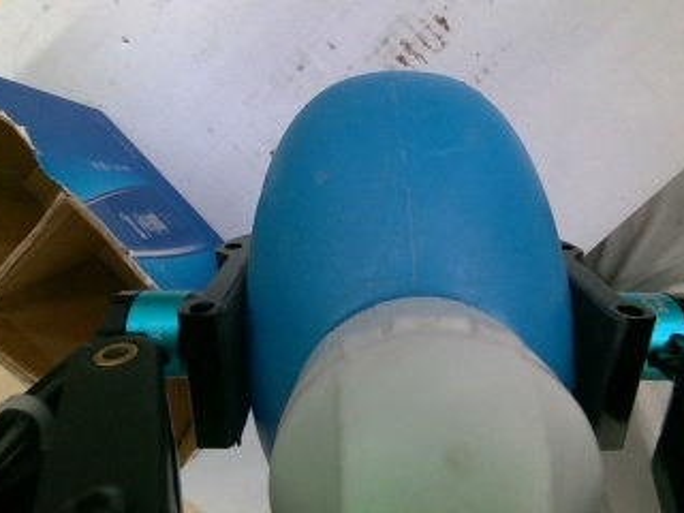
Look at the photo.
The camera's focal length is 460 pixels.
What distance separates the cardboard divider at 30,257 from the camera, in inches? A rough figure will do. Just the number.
11
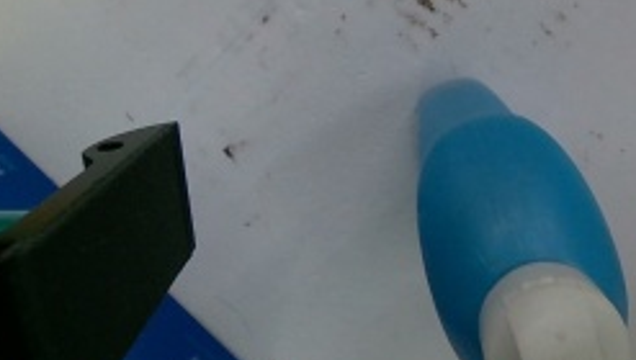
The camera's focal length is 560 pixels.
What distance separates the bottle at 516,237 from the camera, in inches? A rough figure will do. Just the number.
5
